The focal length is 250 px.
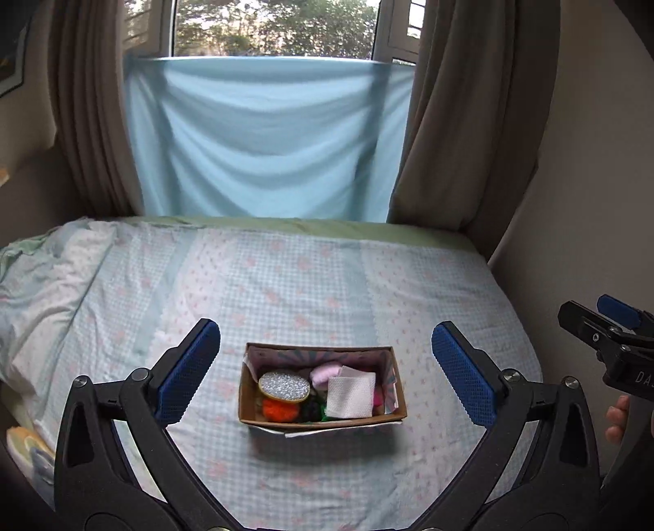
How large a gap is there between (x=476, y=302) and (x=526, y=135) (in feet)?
2.230

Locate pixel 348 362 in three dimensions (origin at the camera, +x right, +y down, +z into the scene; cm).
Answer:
(4.8, 25.4, 52.6)

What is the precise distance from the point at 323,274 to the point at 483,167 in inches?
28.38

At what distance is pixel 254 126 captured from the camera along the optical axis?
0.899 m

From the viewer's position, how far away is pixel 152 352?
49.7cm

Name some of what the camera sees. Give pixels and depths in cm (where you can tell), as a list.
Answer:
- silver glitter sponge (283, 386): 44.7 cm
- cardboard box (322, 420): 43.0 cm
- bed (285, 277): 74.5 cm
- light blue cloth (266, 139): 94.1 cm
- wall (592, 204)
- white cloth (351, 397): 45.7 cm

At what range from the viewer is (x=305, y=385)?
1.548 feet

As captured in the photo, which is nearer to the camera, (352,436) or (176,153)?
(352,436)

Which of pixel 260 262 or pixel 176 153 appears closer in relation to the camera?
pixel 260 262

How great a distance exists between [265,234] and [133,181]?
2.212 feet

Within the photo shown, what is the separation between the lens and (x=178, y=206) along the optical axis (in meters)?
1.124

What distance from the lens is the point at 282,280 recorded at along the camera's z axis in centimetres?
73.6

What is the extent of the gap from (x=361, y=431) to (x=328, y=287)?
0.417m

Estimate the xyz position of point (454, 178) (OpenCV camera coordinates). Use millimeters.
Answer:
(477, -271, 839)

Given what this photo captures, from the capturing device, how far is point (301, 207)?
3.859ft

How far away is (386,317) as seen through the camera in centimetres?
67.4

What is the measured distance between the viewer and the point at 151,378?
65mm

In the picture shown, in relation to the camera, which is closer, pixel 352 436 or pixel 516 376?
pixel 516 376
